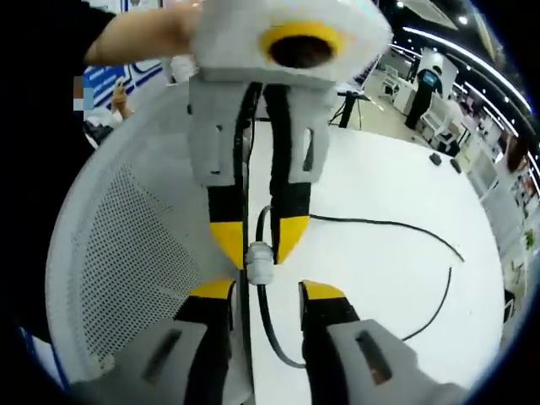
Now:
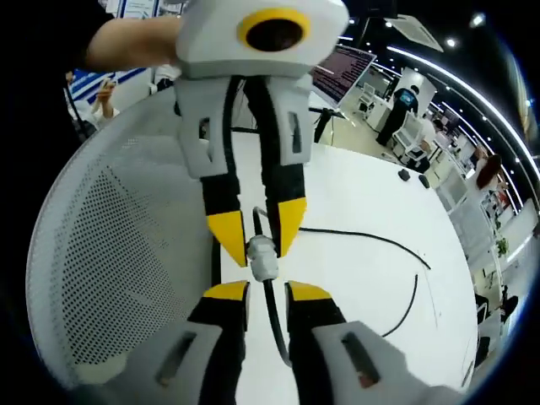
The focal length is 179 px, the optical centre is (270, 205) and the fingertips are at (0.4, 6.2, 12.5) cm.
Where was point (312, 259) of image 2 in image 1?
[337, 251]
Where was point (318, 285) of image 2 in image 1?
[332, 284]
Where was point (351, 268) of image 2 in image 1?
[379, 261]
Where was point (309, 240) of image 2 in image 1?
[334, 229]
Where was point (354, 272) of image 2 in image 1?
[383, 265]
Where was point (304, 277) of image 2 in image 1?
[327, 270]
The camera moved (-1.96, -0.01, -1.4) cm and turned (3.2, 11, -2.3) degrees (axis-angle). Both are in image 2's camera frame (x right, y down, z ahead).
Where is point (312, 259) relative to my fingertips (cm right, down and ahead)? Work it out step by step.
In image 1: (337, 251)
Lens distortion: too large to triangulate
Estimated depth ≈ 32.0 cm
Right of the camera ≈ 7.9 cm
Down from the camera ≈ 10.3 cm
From the fingertips = (right, down, depth) - fingertips = (7.9, 10.3, 32.0) - (0.4, 6.2, 12.5) = (7.5, 4.1, 19.5) cm
Between the fingers? no
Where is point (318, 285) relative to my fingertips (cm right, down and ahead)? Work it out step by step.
In image 1: (332, 284)
Lens distortion: too large to triangulate
Estimated depth ≈ 28.9 cm
Right of the camera ≈ 8.6 cm
Down from the camera ≈ 14.4 cm
From the fingertips = (right, down, depth) - fingertips = (8.6, 14.4, 28.9) - (0.4, 6.2, 12.5) = (8.2, 8.2, 16.4) cm
Between the fingers? no
